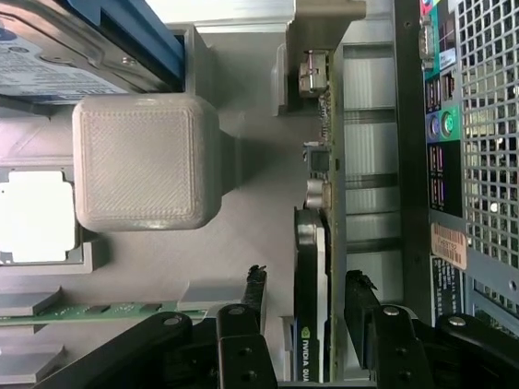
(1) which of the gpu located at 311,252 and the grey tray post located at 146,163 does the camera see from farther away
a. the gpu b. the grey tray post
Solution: a
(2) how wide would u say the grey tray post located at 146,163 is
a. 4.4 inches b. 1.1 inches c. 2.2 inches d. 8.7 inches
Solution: b
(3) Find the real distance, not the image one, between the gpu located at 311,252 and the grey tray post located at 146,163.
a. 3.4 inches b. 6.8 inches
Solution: a
